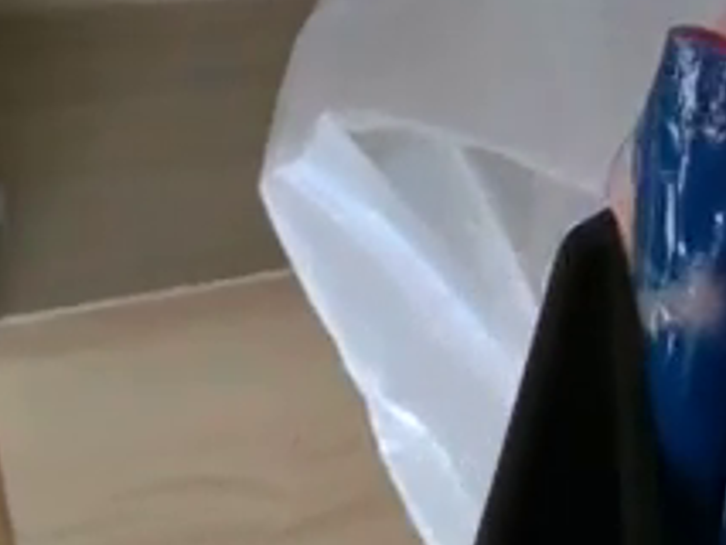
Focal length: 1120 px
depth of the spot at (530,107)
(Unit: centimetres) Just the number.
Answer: 24.8
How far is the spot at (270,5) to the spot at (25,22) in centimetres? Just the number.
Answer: 11.1
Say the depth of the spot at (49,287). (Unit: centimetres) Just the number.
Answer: 52.7
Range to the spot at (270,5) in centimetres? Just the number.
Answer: 57.2
